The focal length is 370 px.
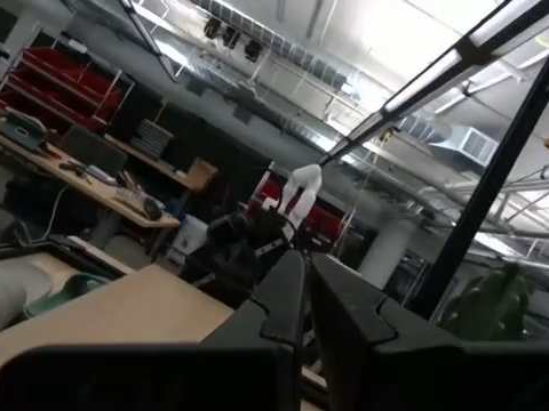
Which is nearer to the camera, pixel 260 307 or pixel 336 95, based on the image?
pixel 260 307

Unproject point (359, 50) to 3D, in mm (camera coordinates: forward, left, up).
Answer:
(3543, -814, 1481)

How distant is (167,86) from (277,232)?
4.60m

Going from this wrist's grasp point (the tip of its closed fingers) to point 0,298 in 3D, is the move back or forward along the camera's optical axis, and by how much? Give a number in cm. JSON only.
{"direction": "forward", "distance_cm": 31.2}

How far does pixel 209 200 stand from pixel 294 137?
1363 millimetres

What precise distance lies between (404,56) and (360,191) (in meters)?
1.95

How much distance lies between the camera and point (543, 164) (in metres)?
3.39

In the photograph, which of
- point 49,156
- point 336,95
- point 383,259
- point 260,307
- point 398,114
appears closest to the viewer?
point 260,307

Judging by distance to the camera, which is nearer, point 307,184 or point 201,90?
point 307,184

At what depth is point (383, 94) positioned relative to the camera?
142.76 inches

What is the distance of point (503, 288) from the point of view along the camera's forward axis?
35.2 centimetres

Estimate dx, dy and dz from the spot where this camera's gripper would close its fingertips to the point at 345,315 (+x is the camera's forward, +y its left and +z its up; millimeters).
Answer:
(-40, -4, -1)

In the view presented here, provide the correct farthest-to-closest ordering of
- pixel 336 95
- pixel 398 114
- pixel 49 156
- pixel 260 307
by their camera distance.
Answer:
1. pixel 336 95
2. pixel 398 114
3. pixel 49 156
4. pixel 260 307

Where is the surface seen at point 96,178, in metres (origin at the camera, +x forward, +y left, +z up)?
(2.274, 1.099, 0.166)

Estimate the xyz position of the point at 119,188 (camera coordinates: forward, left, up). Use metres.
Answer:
(2.358, 0.991, 0.106)

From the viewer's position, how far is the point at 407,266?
4.70 meters

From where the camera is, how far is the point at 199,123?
15.468ft

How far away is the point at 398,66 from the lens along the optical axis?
340.5 centimetres

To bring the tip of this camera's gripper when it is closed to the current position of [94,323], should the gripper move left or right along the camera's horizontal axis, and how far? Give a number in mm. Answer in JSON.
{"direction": "left", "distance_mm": 151}

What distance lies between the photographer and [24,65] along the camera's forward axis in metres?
4.31

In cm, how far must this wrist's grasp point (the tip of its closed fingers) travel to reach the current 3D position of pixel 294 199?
245.2

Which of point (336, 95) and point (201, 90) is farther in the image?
point (201, 90)

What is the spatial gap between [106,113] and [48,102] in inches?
24.97

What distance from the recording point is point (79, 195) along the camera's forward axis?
2300 mm

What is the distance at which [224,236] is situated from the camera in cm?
64.2

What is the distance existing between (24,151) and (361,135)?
2730 millimetres

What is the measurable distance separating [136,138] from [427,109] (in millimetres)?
3367
